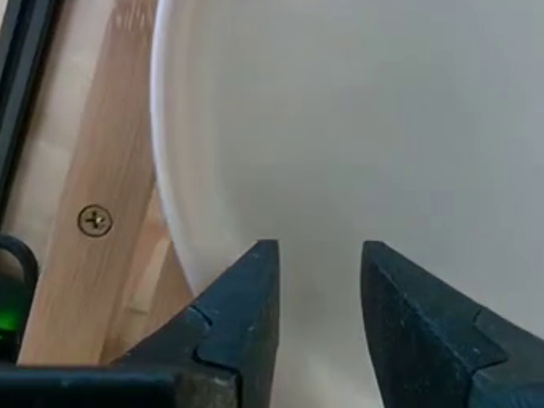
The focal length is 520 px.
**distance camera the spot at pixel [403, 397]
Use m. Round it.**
0.08 m

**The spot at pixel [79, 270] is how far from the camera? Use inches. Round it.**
5 in

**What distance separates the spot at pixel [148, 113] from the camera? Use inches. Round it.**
5 in

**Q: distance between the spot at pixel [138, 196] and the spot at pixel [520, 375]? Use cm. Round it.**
10 cm

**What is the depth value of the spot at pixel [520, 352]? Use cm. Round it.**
6 cm

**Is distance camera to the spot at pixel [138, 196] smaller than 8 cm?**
nope

